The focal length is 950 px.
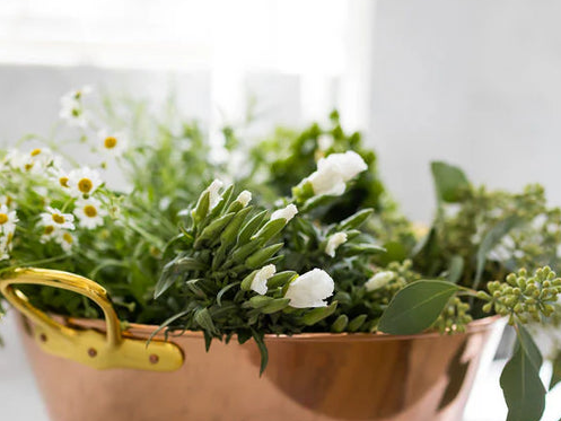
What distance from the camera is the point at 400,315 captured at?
564 mm

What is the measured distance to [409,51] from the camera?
1.27 meters

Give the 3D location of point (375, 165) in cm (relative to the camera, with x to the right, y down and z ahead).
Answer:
(9, -4, 90)

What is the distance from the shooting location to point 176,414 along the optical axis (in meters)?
0.61

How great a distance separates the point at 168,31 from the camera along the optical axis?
122 cm

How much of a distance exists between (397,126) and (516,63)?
21 cm

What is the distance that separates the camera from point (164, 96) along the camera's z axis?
43.7 inches

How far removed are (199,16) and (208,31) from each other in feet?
0.08

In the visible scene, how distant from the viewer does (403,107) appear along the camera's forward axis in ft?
4.16

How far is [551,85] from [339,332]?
85 centimetres

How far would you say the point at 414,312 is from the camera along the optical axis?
567 mm

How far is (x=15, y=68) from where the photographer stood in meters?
1.02

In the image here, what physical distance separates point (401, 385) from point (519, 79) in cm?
82

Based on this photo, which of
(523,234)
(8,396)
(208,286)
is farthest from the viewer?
(8,396)

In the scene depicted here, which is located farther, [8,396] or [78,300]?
[8,396]

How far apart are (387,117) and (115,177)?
0.37 m

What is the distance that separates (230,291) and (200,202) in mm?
55

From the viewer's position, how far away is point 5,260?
0.62 metres

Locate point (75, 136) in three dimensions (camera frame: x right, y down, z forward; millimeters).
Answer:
(-230, -84, 1060)

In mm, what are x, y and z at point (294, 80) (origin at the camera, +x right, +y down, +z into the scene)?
(17, -162, 1194)

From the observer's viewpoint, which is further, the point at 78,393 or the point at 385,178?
the point at 385,178

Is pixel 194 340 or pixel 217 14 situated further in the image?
pixel 217 14

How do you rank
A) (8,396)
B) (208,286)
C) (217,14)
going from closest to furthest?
(208,286)
(8,396)
(217,14)
